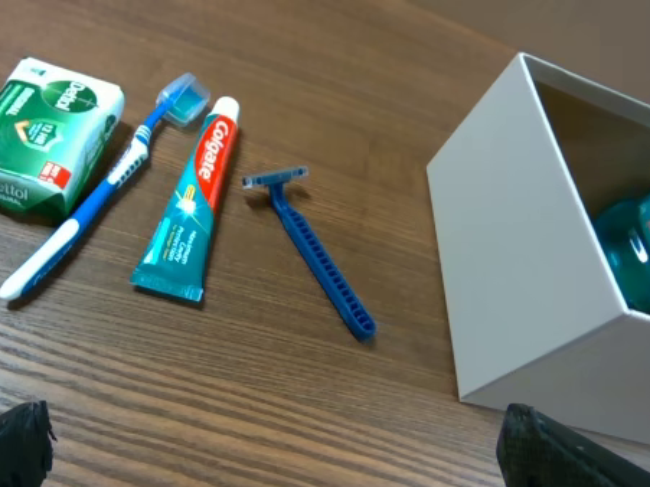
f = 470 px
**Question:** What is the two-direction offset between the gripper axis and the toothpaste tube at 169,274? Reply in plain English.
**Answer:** In the tool frame, pointing the fingers straight at the toothpaste tube at 169,274 calls for a shift of 5.2 cm left and 3.4 cm down.

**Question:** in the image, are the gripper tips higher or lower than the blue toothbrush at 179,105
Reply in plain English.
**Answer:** The gripper tips are lower in the image.

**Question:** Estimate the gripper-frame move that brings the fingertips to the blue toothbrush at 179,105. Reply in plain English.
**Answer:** In the end effector's own frame, reaching the blue toothbrush at 179,105 takes a move of 6.2 cm left, 3.0 cm up and 23.7 cm forward.

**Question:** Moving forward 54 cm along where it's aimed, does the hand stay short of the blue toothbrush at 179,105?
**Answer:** no

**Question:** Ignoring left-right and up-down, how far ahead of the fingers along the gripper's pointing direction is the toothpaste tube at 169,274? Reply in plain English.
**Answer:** To be level with the toothpaste tube at 169,274, the gripper must still advance 13.0 cm.

